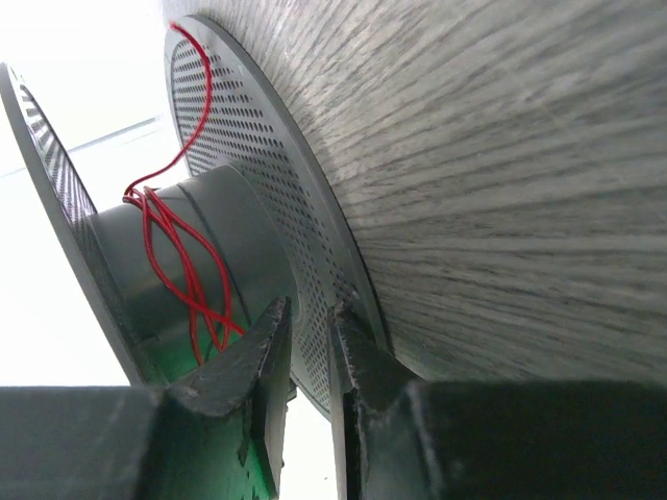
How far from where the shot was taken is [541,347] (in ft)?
0.236

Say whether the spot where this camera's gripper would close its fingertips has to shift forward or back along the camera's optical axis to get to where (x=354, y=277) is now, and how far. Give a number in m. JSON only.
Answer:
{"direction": "back", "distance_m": 0.022}

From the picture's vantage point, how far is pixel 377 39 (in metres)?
0.074

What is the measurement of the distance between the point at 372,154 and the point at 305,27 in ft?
0.100

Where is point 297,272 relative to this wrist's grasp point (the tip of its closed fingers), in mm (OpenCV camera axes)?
(-5, -11, 27)

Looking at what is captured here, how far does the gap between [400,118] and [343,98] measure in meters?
0.021

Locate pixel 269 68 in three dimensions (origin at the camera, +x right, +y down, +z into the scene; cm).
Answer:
(-1.8, -5.1, 12.5)

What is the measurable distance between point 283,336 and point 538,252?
7.5cm

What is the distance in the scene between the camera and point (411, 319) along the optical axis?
0.378ft

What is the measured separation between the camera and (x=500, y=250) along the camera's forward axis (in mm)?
70

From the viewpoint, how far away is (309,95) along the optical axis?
109 millimetres

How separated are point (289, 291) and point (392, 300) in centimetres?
7.2

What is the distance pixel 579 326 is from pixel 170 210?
14.7 cm

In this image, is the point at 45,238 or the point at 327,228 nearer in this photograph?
the point at 327,228

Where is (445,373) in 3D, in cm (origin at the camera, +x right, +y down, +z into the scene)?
(2.7, 3.0, 11.1)

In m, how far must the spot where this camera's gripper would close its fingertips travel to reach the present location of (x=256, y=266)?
0.037

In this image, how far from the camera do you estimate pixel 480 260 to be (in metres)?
0.076

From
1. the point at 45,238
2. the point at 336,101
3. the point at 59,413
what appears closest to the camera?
the point at 59,413

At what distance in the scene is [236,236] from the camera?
17.4 cm

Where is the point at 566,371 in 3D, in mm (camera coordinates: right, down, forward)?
(35, 18, 69)

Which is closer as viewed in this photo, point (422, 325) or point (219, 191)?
point (422, 325)

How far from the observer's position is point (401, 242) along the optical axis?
10.0 cm

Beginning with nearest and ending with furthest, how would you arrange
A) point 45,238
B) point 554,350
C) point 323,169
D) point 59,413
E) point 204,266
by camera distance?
point 59,413
point 554,350
point 323,169
point 204,266
point 45,238

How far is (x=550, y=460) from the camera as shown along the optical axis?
32 mm

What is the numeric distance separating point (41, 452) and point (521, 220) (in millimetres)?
60

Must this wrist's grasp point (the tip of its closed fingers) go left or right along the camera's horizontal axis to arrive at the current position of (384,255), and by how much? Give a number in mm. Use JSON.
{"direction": "right", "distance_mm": 21}
